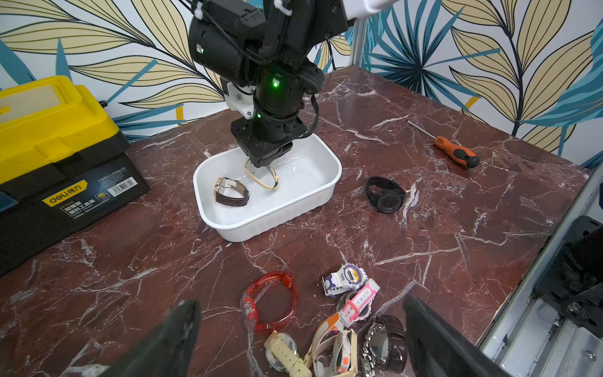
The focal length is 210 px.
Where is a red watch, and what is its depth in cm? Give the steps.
Location: (275, 276)
Edge pixels: (241, 308), (296, 297)
Size in pixels = √((296 − 241)² + (308 − 297)²) = 56 px
Physical size ≈ 7.6 cm
Depth = focal length × physical size / size in pixels = 210 × 7.6 / 56 = 28.5 cm
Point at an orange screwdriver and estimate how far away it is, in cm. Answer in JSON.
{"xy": [459, 153], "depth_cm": 45.3}
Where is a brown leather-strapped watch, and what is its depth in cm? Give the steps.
Location: (225, 182)
Edge pixels: (214, 188), (249, 197)
Size in pixels = √((249 − 214)² + (197 − 188)²) = 36 px
Physical size ≈ 6.3 cm
Depth = focal length × physical size / size in pixels = 210 × 6.3 / 36 = 36.8 cm
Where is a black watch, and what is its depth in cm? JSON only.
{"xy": [388, 202], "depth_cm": 37.3}
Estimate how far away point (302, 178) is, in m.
0.444
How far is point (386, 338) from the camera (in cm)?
26.9
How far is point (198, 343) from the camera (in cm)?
27.0
